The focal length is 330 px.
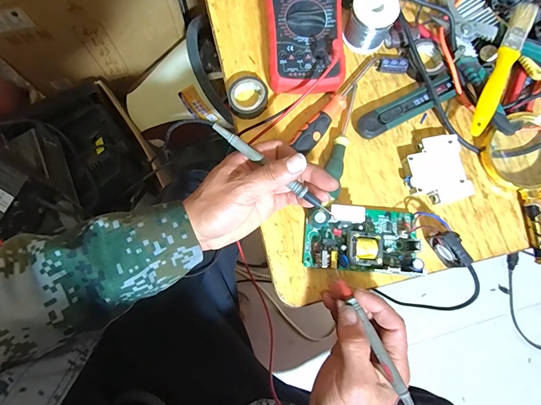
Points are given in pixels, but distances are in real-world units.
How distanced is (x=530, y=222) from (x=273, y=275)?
0.299 meters

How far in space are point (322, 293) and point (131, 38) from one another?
70.4 centimetres

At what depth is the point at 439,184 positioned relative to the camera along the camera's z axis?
378mm

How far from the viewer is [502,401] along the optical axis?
0.864 meters

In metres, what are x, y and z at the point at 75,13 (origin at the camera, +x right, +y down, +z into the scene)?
(-0.377, -0.366, 0.648)

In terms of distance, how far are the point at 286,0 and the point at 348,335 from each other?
362 mm

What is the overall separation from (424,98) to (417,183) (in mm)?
108

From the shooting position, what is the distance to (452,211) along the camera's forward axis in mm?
390

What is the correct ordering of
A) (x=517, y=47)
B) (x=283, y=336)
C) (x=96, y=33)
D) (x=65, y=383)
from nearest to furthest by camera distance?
1. (x=65, y=383)
2. (x=517, y=47)
3. (x=96, y=33)
4. (x=283, y=336)

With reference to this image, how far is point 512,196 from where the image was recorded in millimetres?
396

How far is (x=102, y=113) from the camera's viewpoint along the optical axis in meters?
0.730

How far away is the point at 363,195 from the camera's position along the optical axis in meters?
0.390

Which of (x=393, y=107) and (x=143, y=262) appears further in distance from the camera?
(x=393, y=107)

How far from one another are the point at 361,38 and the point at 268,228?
0.856 ft

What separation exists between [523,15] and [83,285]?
1.788 feet

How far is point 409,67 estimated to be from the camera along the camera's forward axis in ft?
1.347

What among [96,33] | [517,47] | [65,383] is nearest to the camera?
[65,383]

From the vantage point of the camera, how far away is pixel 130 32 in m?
0.730

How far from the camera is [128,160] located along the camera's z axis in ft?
2.399

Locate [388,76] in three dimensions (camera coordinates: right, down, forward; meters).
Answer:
(0.147, -0.157, 0.418)

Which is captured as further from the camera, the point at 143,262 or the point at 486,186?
the point at 486,186

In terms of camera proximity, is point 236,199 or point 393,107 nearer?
point 236,199

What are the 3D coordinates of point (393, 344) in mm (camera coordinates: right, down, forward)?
(110, 128, 301)
